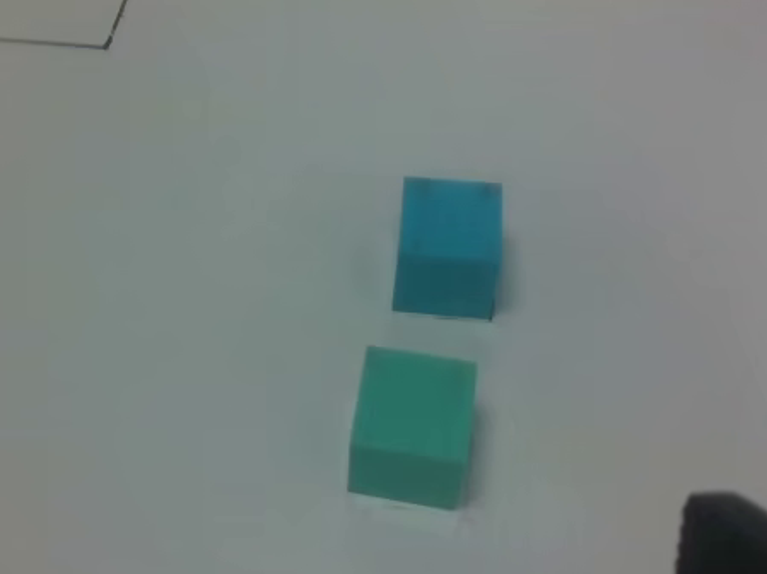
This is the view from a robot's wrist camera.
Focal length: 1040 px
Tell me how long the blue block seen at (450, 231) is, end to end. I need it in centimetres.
5.4
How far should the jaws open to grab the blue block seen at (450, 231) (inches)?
1.5
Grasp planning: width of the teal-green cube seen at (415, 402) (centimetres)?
3.9
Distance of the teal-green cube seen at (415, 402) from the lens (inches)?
14.3
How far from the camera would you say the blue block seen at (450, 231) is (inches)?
16.1
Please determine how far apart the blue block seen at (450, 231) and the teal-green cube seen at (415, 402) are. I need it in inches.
3.1
